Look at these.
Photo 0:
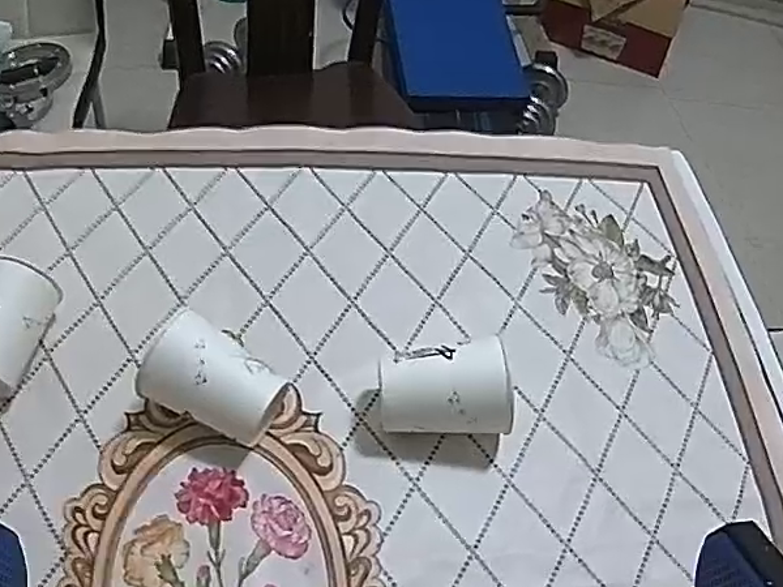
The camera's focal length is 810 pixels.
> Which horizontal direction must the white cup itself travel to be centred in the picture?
right
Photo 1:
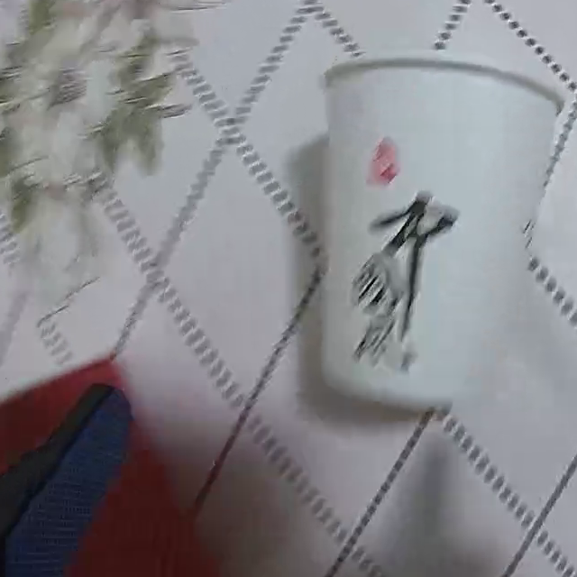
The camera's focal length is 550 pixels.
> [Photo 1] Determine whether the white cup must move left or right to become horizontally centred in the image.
left
